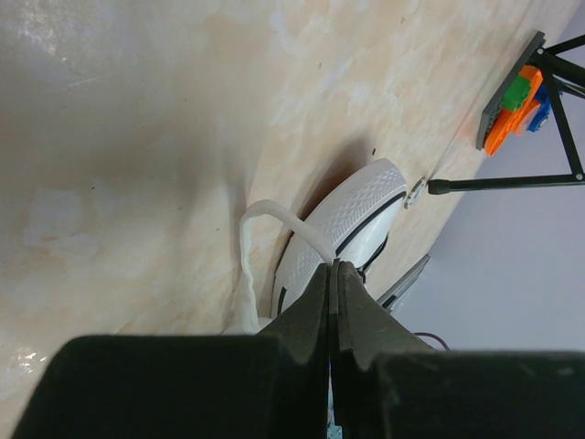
Which is farther out, the point at (x=345, y=215) or point (x=470, y=242)?
Answer:
point (x=470, y=242)
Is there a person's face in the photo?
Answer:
No, there is no face in view.
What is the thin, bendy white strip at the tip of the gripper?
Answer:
A lace or ribbon
What's the camera's distance to point (x=32, y=302)?
Answer:
12.2 centimetres
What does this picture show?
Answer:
A dark gripper is over a tan, mottled surface with a rounded white object with a dark stripe nearby, and some brightly coloured items at the upper right.
